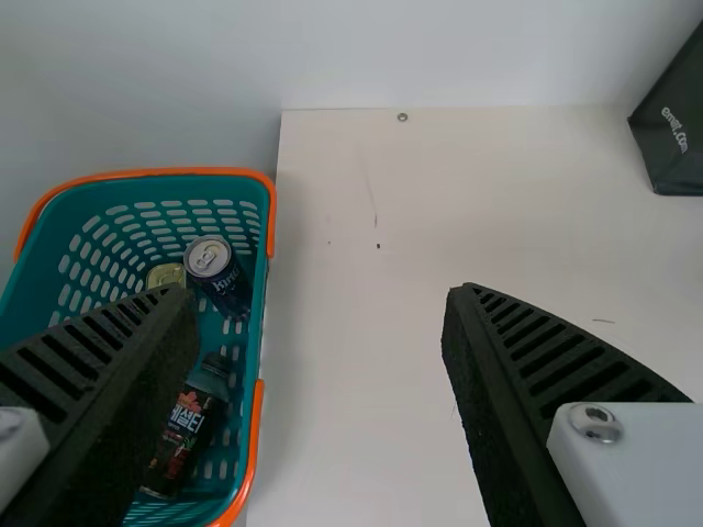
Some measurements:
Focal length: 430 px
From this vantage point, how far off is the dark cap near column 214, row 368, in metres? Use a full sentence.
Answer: The distance from the camera to the dark cap near column 214, row 368 is 0.538 metres.
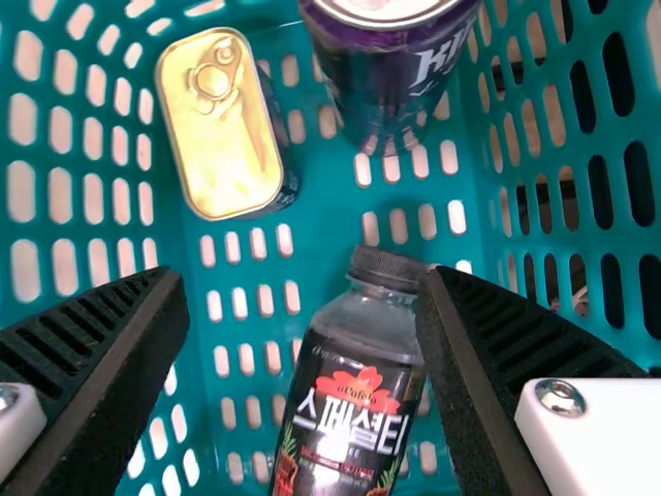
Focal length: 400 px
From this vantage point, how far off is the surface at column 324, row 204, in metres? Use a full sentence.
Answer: The distance from the camera to the surface at column 324, row 204 is 0.259 metres.
